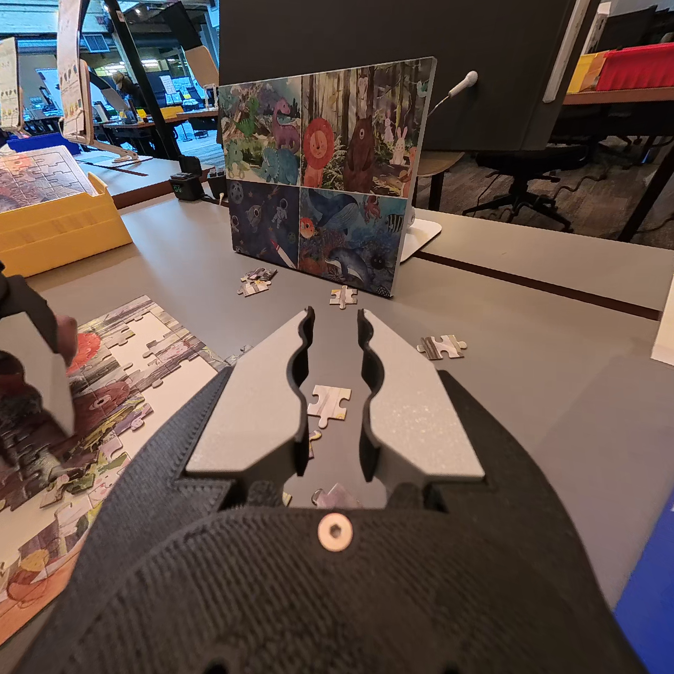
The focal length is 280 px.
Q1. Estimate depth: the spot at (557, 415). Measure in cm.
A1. 21.9

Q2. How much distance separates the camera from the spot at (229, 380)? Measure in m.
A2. 0.088

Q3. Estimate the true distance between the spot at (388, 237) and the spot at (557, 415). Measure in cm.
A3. 23.1

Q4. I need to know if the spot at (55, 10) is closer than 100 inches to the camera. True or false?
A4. false

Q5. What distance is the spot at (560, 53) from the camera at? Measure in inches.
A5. 8.8

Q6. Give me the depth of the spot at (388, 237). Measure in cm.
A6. 32.1

